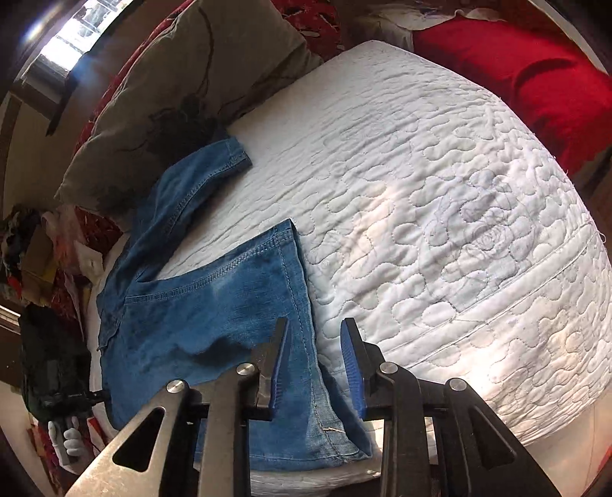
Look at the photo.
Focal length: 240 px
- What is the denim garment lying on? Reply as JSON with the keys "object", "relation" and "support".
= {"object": "denim garment", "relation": "on", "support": "white quilted bedding"}
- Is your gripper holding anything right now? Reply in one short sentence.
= No, the jaws are open with nothing gripped between them.
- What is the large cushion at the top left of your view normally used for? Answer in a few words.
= resting the head or back
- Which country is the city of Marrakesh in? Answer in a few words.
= Morocco
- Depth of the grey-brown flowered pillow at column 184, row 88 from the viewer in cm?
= 27.6
